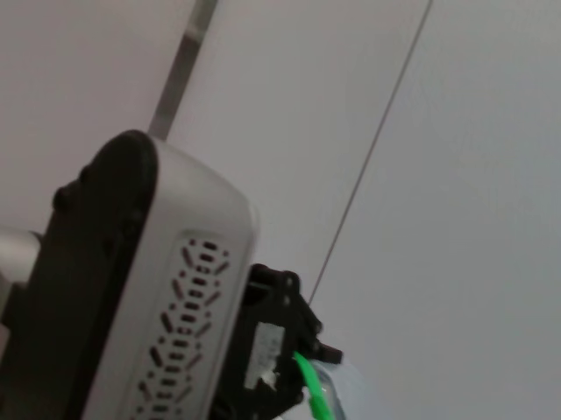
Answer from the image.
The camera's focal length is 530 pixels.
Q1. How much larger is the depth of the surface at 166,33 than that of the surface at 480,350, in centimetres?
A1. Around 24.5 cm.

Q2. Is the camera more than 90 cm away from the surface at 453,156? (Y/N)
A2. N.

Q3. I want the one farther from the camera, the surface at 171,124 or the surface at 497,205.
A3. The surface at 171,124.

